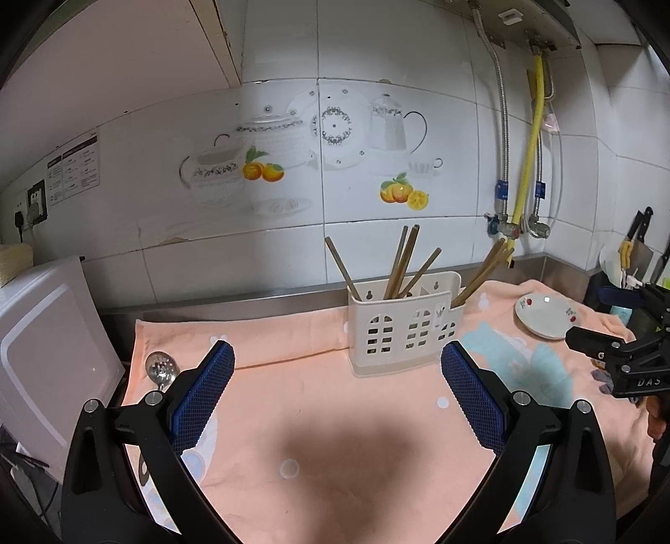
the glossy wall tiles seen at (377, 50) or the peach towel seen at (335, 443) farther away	the glossy wall tiles
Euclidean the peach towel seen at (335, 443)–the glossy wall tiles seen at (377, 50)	616 millimeters
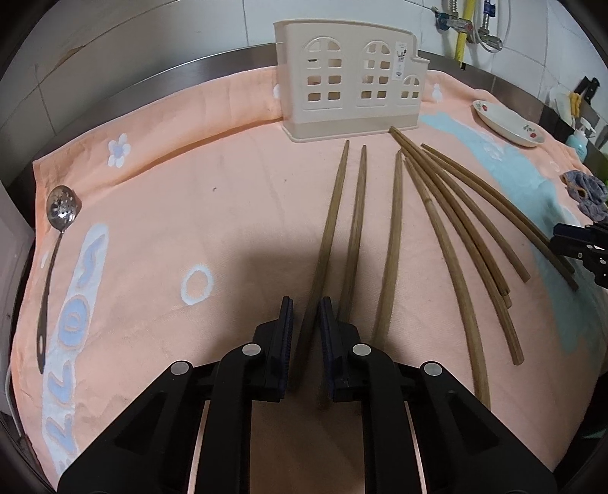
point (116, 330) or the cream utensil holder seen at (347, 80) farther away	the cream utensil holder seen at (347, 80)
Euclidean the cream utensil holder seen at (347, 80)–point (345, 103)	28 millimeters
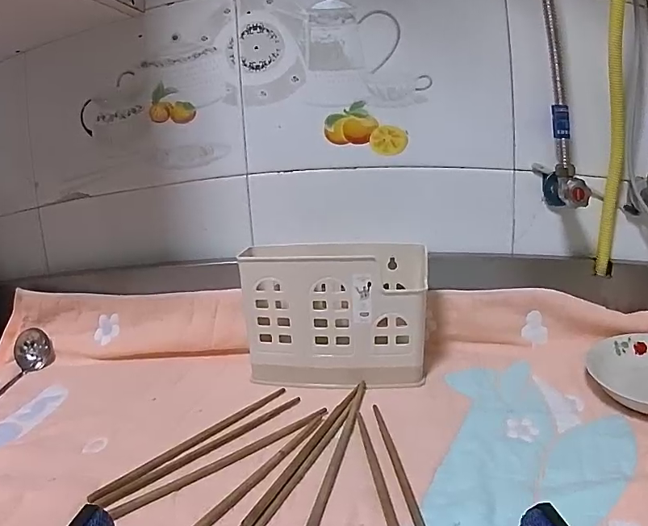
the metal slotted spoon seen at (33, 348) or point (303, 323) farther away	the metal slotted spoon seen at (33, 348)
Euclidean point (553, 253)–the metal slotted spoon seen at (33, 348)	720 millimeters
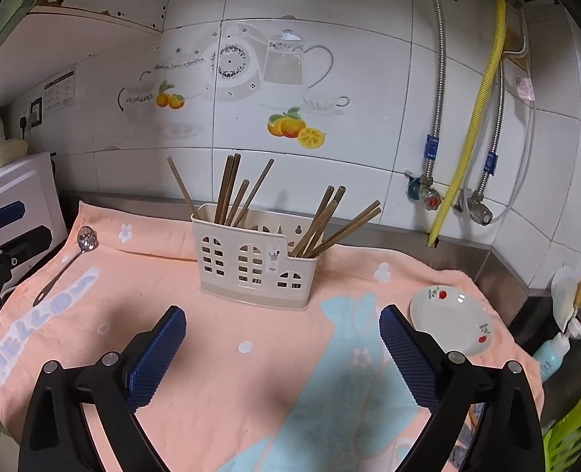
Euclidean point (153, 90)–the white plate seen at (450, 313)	724 millimeters
